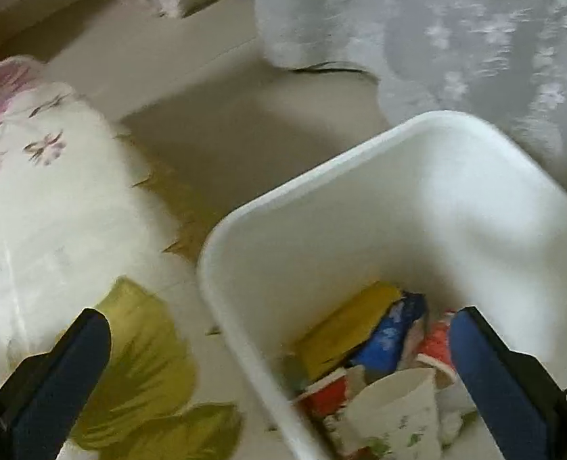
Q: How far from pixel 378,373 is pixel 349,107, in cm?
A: 43.1
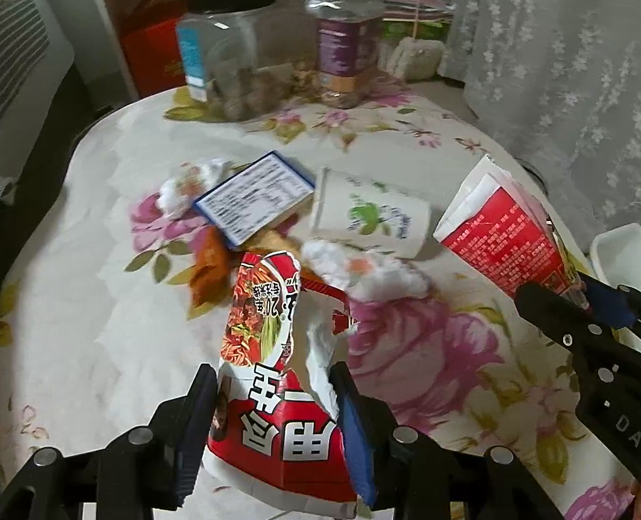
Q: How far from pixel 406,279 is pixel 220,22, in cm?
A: 28.2
